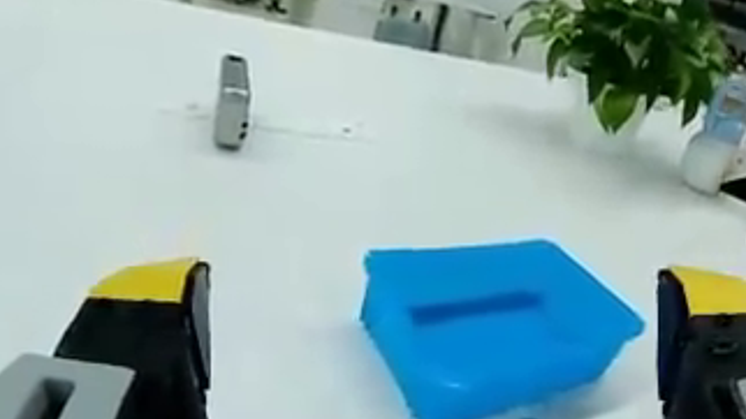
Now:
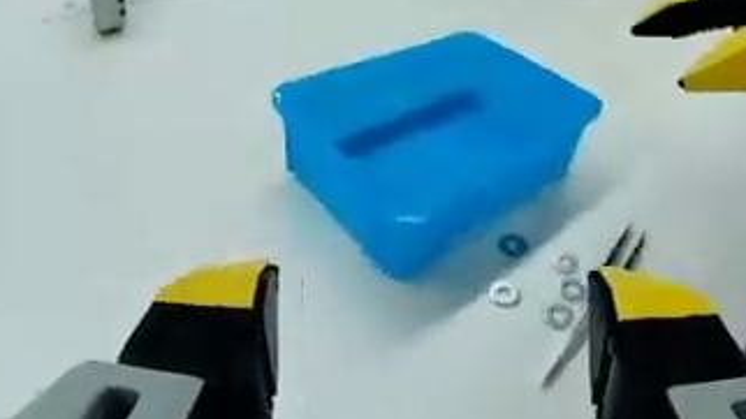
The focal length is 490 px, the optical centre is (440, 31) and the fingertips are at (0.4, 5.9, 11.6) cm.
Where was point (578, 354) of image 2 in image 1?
out of view
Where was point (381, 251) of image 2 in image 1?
[419, 404]
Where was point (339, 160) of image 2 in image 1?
[406, 323]
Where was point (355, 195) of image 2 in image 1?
[411, 354]
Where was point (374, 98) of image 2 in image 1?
[449, 280]
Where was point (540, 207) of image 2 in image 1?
[564, 403]
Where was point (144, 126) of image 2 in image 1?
[242, 243]
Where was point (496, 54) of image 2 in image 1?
[565, 265]
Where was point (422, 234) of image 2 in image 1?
[458, 400]
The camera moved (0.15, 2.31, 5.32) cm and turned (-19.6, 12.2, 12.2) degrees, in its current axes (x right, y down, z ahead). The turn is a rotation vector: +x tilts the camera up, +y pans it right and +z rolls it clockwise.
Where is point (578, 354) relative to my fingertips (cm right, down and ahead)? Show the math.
Same point in image 1: out of view, so can't triangulate
Depth by eye: about 18.5 cm
Right of the camera: about 6.4 cm
Down from the camera: about 15.0 cm
Offset = (right, down, depth) - fingertips = (6.4, 15.0, 18.5) - (0.4, 5.9, 11.6) = (6.0, 9.1, 6.9) cm
Between the fingers? no
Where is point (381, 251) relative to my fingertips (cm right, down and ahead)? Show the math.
Same point in image 1: (419, 404)
Lens distortion: too large to triangulate
Depth by eye: about 20.8 cm
Right of the camera: about -2.7 cm
Down from the camera: about 10.1 cm
Offset = (right, down, depth) - fingertips = (-2.7, 10.1, 20.8) - (0.4, 5.9, 11.6) = (-3.1, 4.2, 9.2) cm
Between the fingers? no
